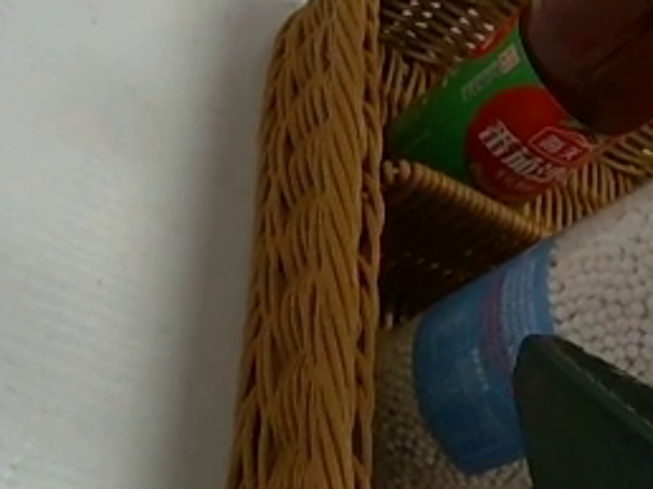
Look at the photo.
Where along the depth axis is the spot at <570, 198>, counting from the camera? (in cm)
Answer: It's roughly 42.5 centimetres from the lens.
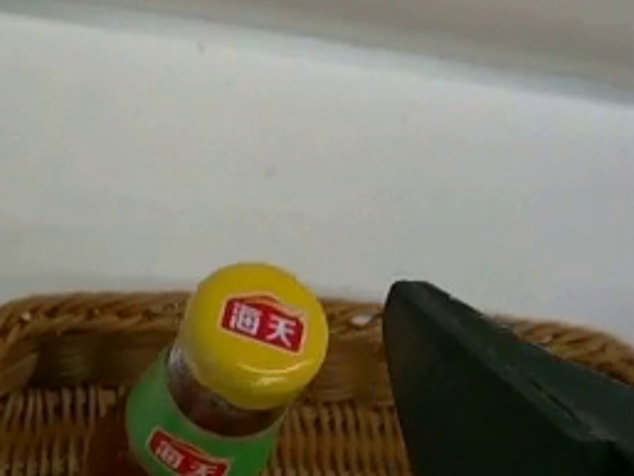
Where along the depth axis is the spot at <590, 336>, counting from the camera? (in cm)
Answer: It's roughly 42.8 centimetres from the lens.
